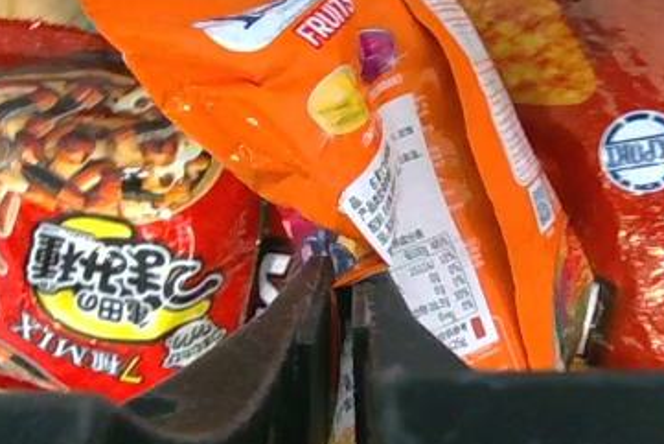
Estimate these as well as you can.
In a top-to-bottom list of what's in the photo, would the red packet at <87, 229> be placed after the orange packet at <361, 118>?
Yes

Which way would a fan aimed from the orange packet at <361, 118> at the red packet at <87, 229> push the air, right or left as seen by the camera?
Left

To wedge a folded napkin into the gap between the red packet at <87, 229> and the orange packet at <361, 118>, which side of the orange packet at <361, 118> should it go against, from the camera's view: left or right?
Left

Viewing this photo on a small screen that starts at the top and scrolls down, which of the red packet at <87, 229> or the orange packet at <361, 118> comes into view last?
The red packet

